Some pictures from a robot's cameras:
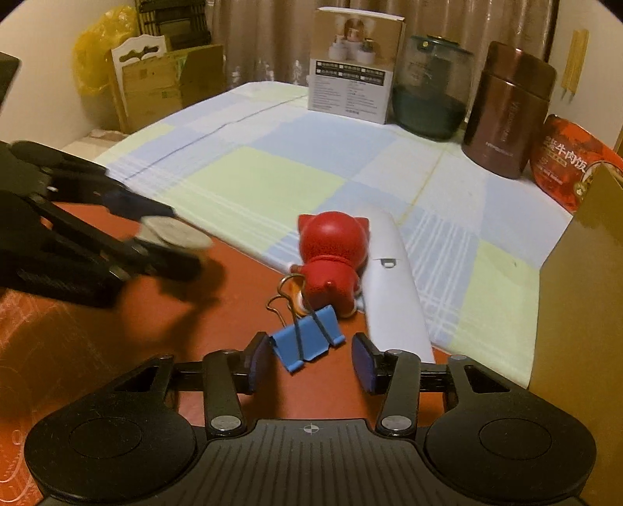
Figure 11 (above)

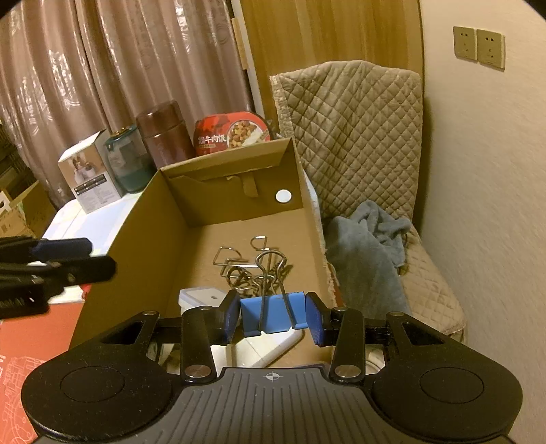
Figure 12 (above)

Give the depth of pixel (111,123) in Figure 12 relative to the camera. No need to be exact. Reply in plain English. Somewhere near 118 cm.
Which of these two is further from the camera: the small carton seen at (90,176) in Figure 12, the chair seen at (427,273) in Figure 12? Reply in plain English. The chair lies farther out.
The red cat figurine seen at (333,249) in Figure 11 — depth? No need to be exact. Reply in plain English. I'd estimate 18 cm.
